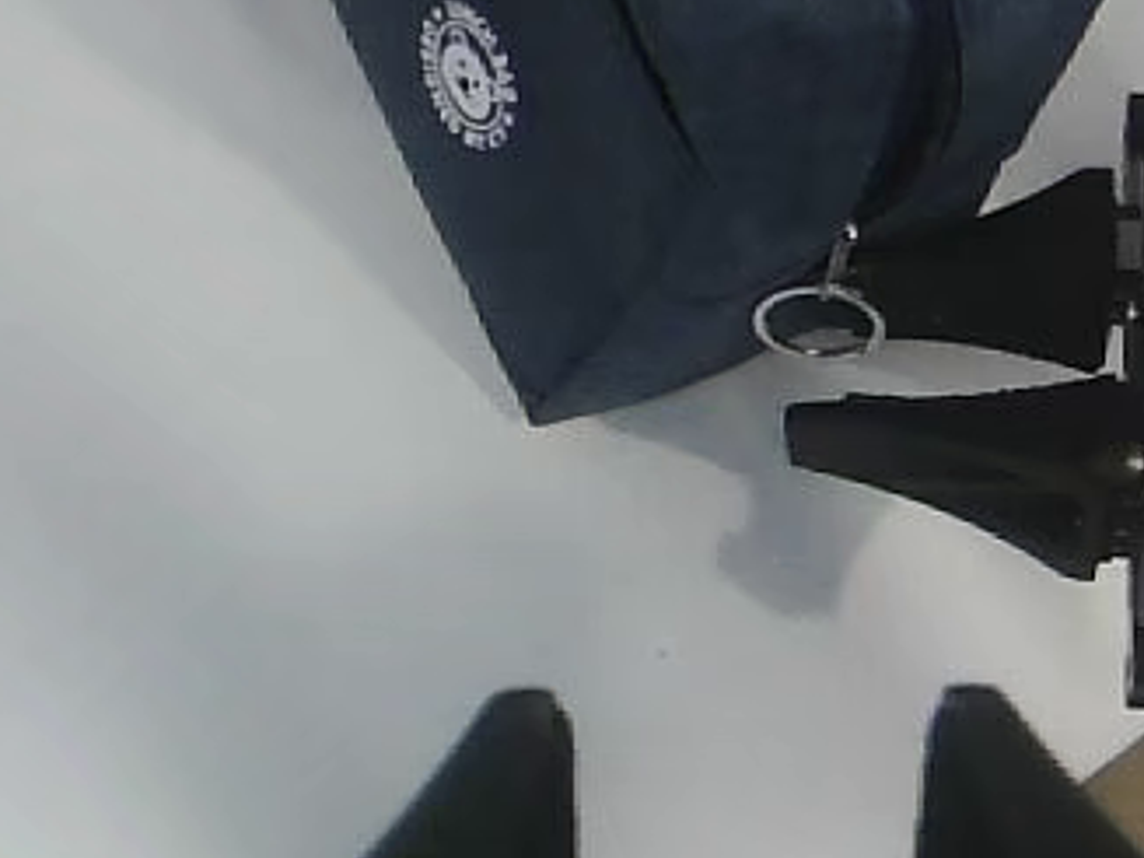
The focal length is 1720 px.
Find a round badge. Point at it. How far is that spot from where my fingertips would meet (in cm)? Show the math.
Where the fingertips would meet: pixel (751, 811), depth ≈ 12.0 cm
Round badge: pixel (463, 61), depth ≈ 38.2 cm
Forward = object depth - fingertip depth = 38.2 - 12.0 = 26.2 cm
Right of the fingertips ≈ -5.9 cm
Down from the fingertips ≈ -9.7 cm
Straight-line distance = √(forward² + right² + down²) = √(26.2² + (-5.9)² + (-9.7)²) = 28.6 cm
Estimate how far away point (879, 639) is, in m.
0.444
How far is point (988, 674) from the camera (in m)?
0.448
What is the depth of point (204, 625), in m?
0.407
